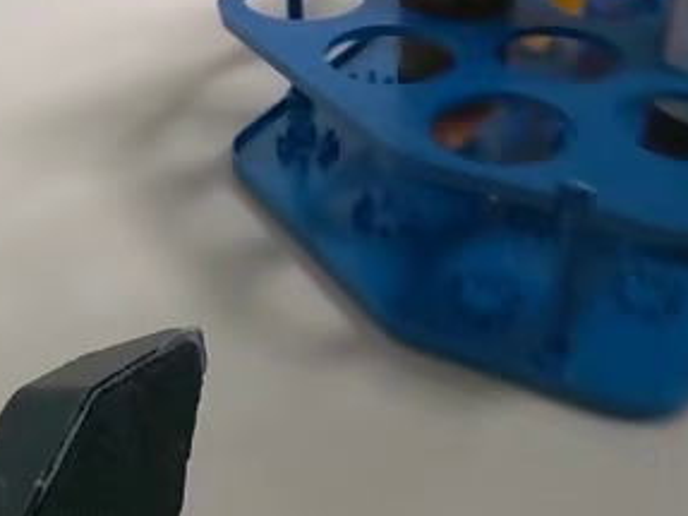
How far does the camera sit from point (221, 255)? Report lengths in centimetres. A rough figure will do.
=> It's roughly 23cm from the lens.
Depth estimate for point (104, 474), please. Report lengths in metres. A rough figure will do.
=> 0.08m.
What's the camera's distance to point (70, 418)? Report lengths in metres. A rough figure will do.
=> About 0.07m.
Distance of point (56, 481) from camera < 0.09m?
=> Yep
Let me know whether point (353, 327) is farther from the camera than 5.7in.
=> Yep
